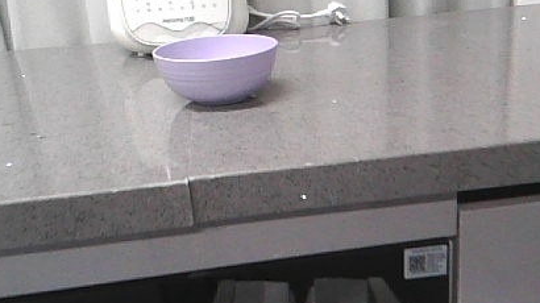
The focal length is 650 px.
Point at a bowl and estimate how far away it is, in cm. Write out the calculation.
Location: (214, 70)
Edges: (163, 75), (273, 64)
Size in the image = √((273 − 163)² + (75 − 64)²) = 111 px
Actual size ≈ 11.4 cm
Distance = focal length × actual size ÷ size in the image = 650 × 11.4 ÷ 111 = 66.8 cm
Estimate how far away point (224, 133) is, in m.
0.611
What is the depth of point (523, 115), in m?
0.609
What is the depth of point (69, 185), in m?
0.520
